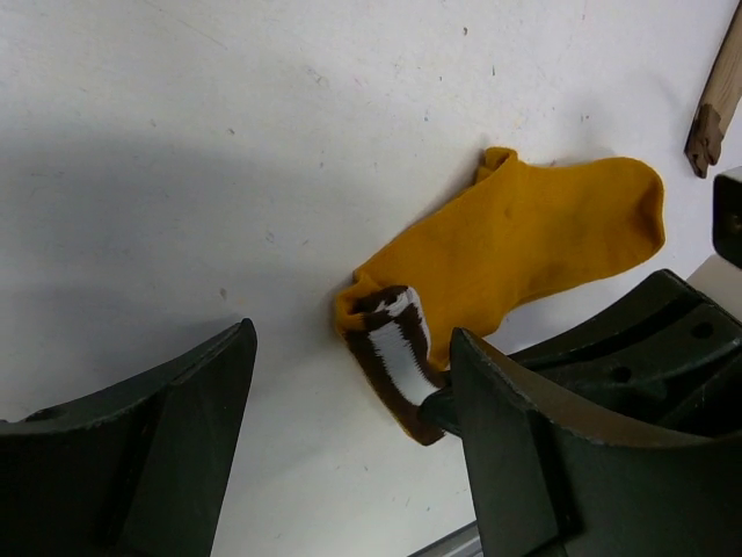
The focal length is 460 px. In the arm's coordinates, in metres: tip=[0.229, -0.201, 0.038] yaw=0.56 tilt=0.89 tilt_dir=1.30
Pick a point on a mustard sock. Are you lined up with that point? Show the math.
Mustard sock: at (531, 232)
Spot straight below the gripper: (298, 308)
Error right in the picture ≈ 0.142 m
Error up in the picture ≈ 0.011 m
Picture right, in the arm's axes = (cos(yaw), sin(yaw)) = (cos(0.56), sin(0.56)) = (0.847, 0.531)
Picture up, in the arm's axes = (-sin(yaw), cos(yaw)) = (-0.531, 0.847)
Move = error right × picture right + error up × picture up = 0.142 × (0.847, 0.531) + 0.011 × (-0.531, 0.847) = (0.114, 0.085) m
New position = tip + move = (0.229, -0.201) + (0.114, 0.085) = (0.343, -0.116) m
Distance to move = √(0.114² + 0.085²) = 0.142 m
Lined up (within 0.02 m)? 0.142 ≥ 0.02, so no
